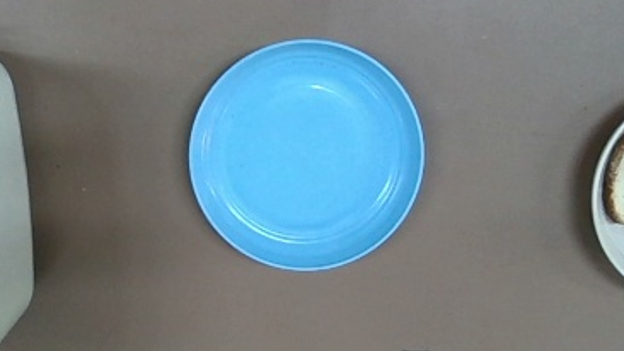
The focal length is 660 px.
[request] i wonder if the blue plate @ <307, 159> is wider than 0.3 metres
[reply] no
[request] From this vantage point, how far off is the blue plate @ <307, 159> in metres?
[reply] 0.576
